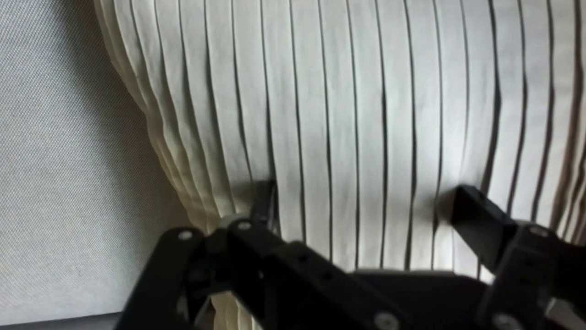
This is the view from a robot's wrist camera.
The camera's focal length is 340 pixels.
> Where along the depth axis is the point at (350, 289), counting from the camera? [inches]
3.1in
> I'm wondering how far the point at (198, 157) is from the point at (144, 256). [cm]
20.1cm
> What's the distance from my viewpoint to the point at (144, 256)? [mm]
315mm
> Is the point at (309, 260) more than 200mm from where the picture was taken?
Nope
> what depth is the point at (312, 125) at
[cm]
15.0cm
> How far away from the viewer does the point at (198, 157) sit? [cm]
16.2cm
